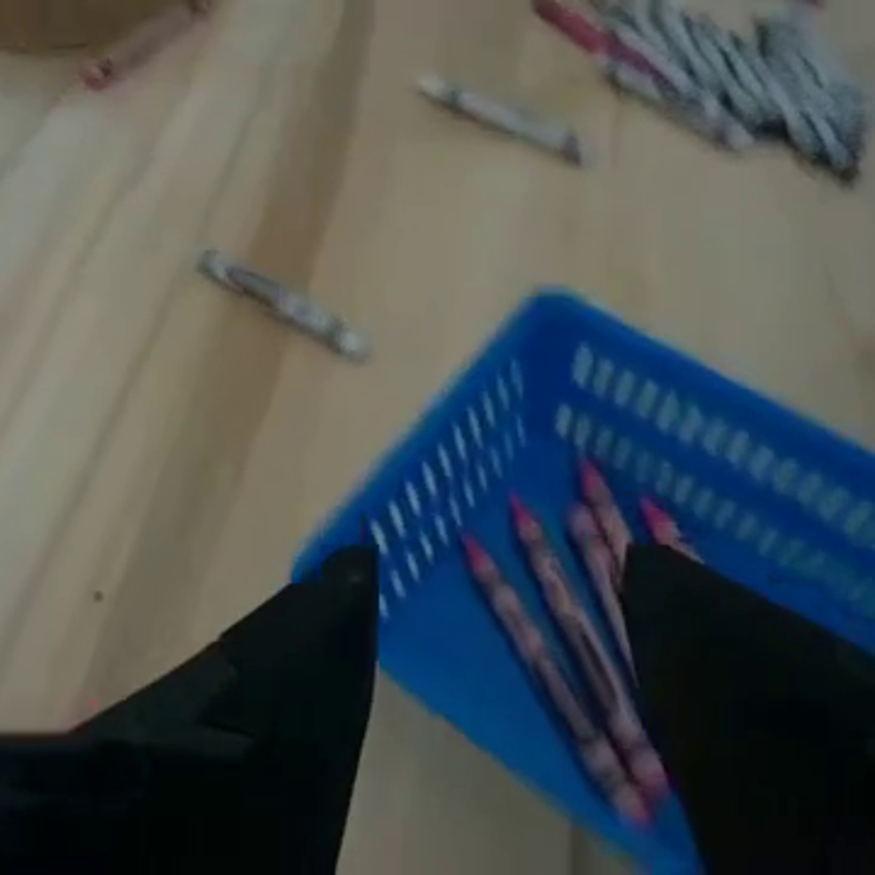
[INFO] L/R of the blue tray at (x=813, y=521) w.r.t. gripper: right
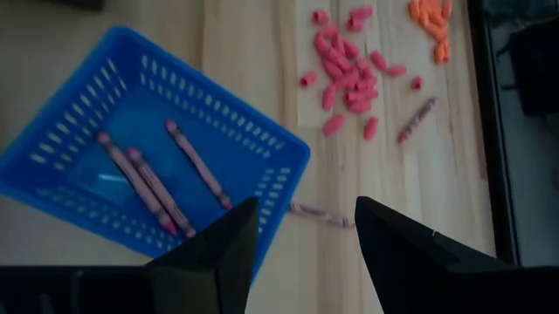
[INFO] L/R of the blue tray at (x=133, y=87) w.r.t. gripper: left
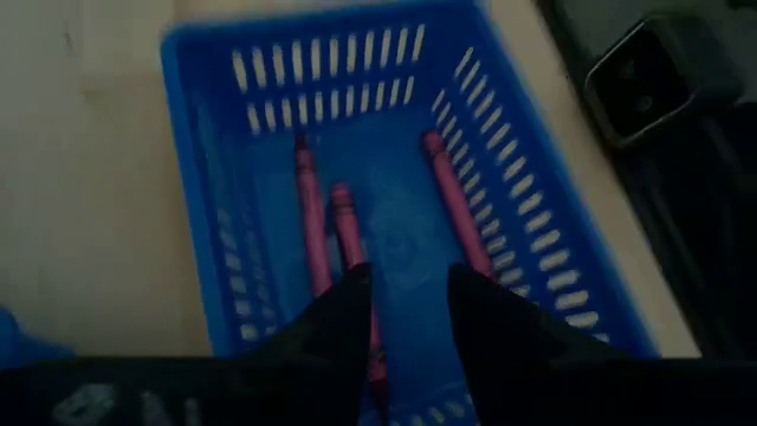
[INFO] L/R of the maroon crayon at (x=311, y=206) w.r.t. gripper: left
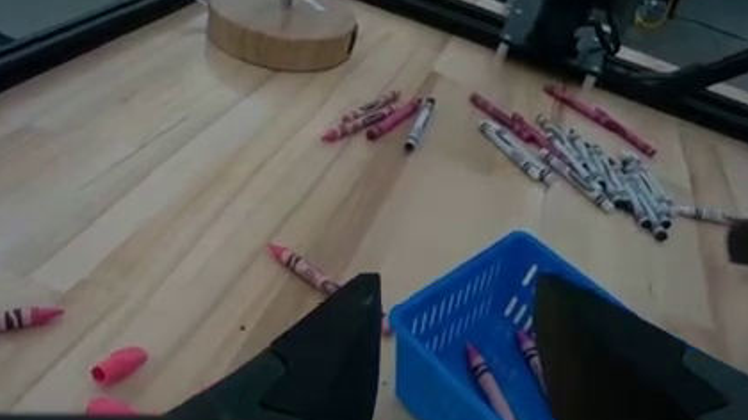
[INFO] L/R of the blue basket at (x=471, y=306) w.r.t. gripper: right
